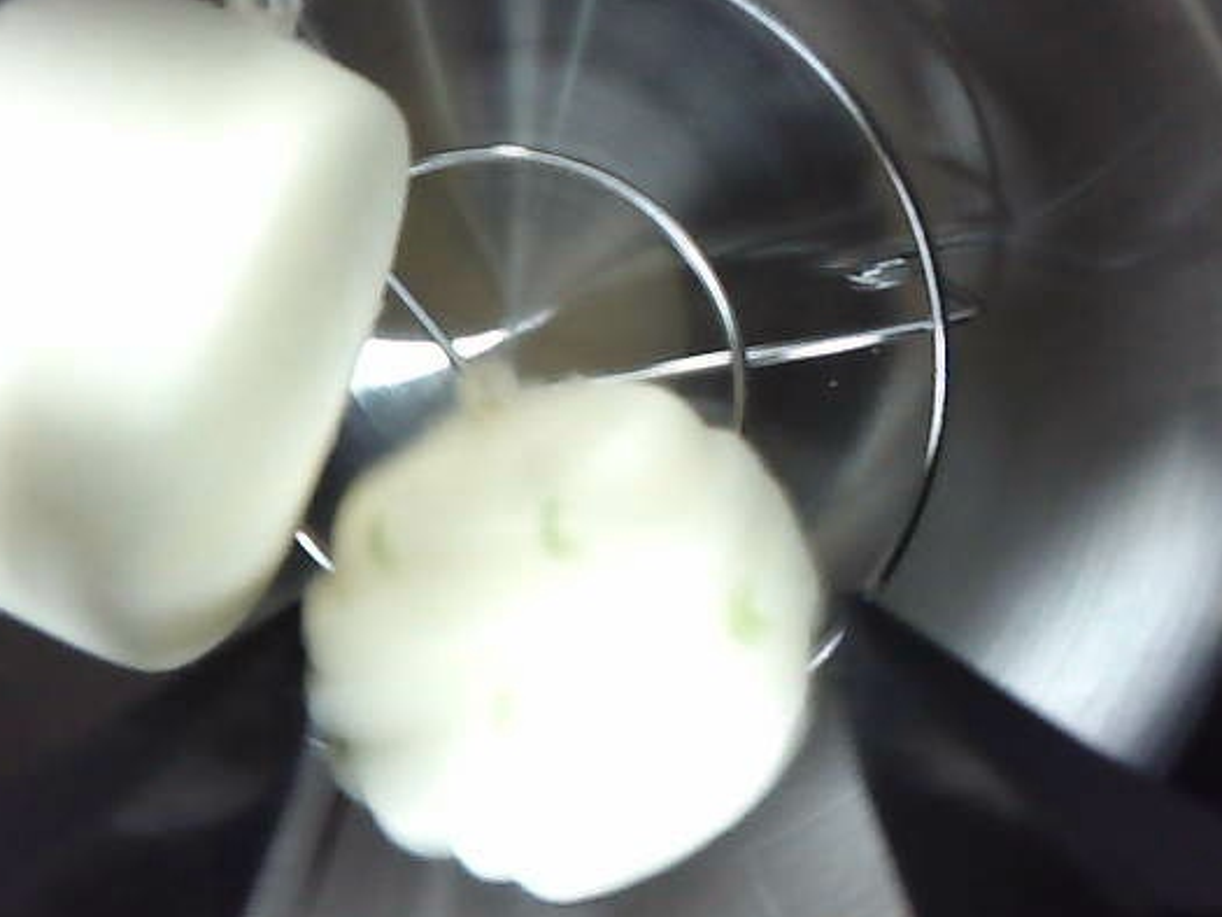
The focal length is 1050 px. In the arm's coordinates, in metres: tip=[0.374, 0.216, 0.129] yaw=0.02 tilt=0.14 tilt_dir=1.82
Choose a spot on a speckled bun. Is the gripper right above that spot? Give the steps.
Speckled bun: at (559, 627)
Spot straight below the gripper: (585, 632)
Error right in the picture ≈ -0.002 m
Error up in the picture ≈ 0.009 m
Picture right, in the arm's axes = (cos(yaw), sin(yaw)) = (cos(0.02), sin(0.02)) = (1.000, 0.020)
Picture up, in the arm's axes = (-sin(yaw), cos(yaw)) = (-0.020, 1.000)
Move = error right × picture right + error up × picture up = -0.002 × (1.000, 0.020) + 0.009 × (-0.020, 1.000) = (-0.002, 0.009) m
Goal = tip + move = (0.374, 0.216) + (-0.002, 0.009) = (0.372, 0.225) m
Length of the move = √((-0.002)² + 0.009²) = 0.009 m
Lined up (within 0.02 m)? 0.009 < 0.02, so yes
